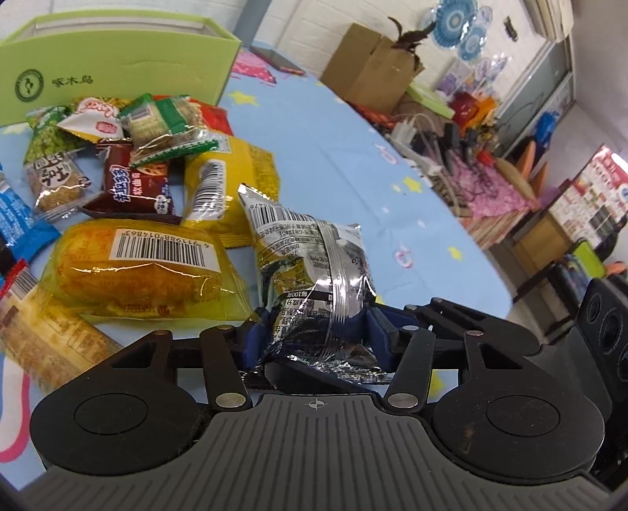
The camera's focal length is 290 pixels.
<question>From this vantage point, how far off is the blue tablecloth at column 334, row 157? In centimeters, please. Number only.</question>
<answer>36.3</answer>
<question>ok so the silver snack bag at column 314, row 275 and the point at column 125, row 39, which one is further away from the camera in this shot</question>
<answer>point at column 125, row 39</answer>
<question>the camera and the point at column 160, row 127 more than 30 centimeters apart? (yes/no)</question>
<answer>no</answer>
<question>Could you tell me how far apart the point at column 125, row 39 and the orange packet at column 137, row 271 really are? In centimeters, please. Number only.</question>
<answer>23.3</answer>
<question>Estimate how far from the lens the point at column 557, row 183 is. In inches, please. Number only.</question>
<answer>95.6</answer>
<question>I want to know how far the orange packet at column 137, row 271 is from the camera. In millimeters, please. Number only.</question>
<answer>115</answer>
